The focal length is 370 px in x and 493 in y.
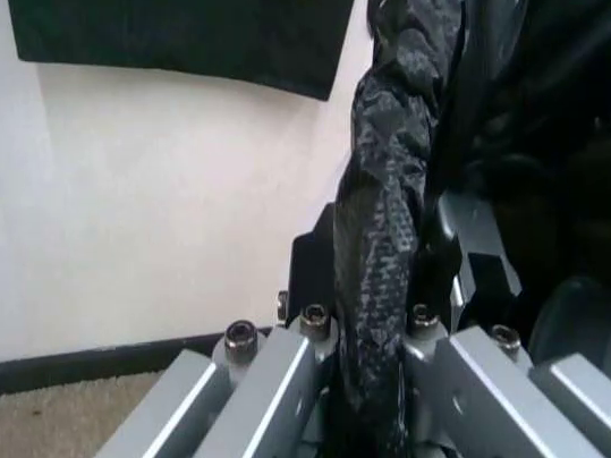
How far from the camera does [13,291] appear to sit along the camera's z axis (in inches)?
18.59

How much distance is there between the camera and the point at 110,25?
336mm

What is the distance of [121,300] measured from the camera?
0.540 meters

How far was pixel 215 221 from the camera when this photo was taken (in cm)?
52.4

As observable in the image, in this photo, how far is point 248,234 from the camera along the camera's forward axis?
1.831ft

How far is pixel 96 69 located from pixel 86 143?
0.221 ft

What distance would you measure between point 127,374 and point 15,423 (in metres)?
0.148

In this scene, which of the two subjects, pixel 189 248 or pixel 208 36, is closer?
pixel 208 36

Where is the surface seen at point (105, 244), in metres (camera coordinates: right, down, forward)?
(-0.260, 0.015, 0.483)

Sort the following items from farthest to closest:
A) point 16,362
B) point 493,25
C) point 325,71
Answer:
point 16,362 → point 325,71 → point 493,25

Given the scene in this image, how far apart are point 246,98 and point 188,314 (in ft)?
0.966

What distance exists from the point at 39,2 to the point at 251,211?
11.74 inches

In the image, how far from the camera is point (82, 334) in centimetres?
54.7

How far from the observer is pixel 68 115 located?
0.389m

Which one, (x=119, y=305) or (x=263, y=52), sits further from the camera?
(x=119, y=305)

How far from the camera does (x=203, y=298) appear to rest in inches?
23.34

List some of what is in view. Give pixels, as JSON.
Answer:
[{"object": "bag", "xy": [389, 169]}]

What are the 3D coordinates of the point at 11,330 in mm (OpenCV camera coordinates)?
(-396, 103, 502)
